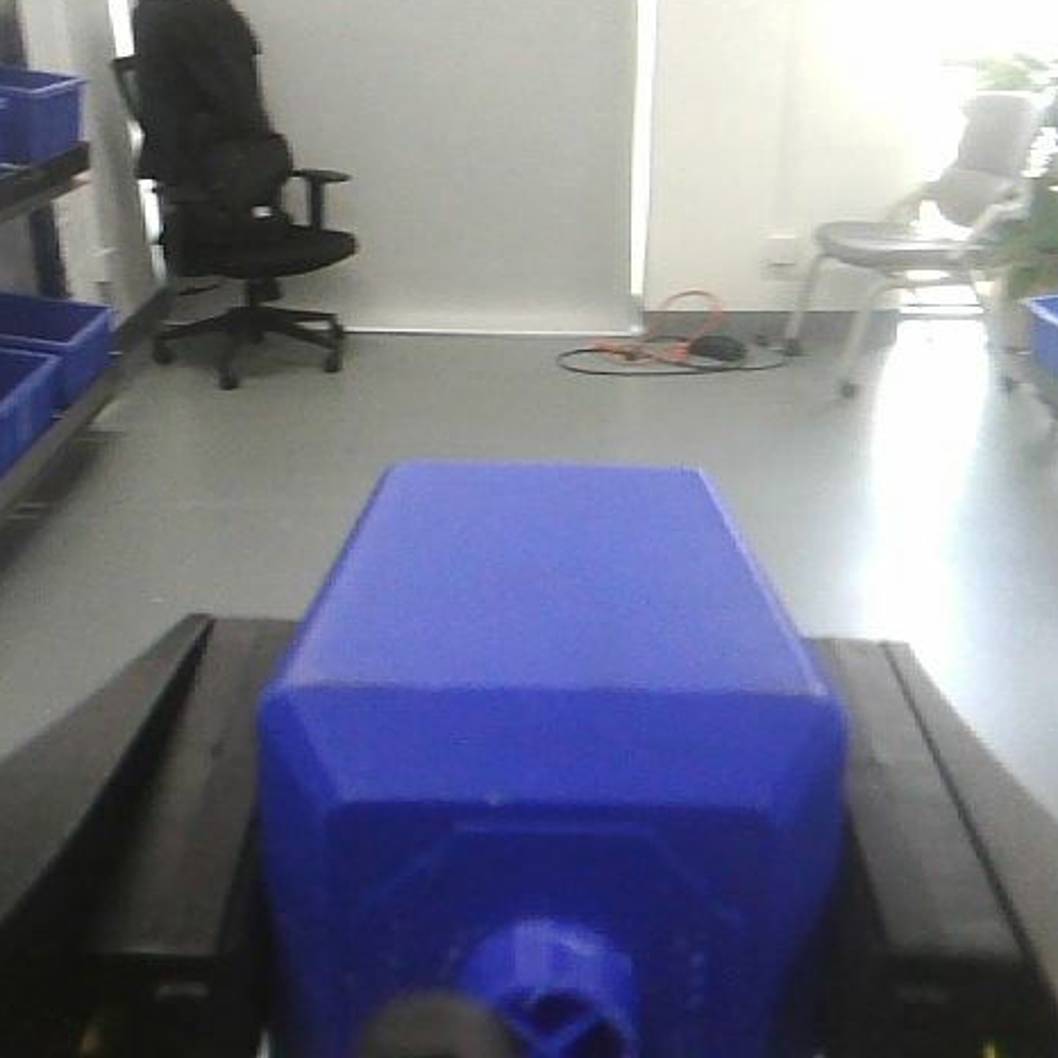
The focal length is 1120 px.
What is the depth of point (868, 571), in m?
2.270
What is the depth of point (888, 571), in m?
2.269
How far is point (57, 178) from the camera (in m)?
2.285
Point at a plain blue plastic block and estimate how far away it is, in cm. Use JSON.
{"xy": [552, 727], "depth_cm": 7.7}
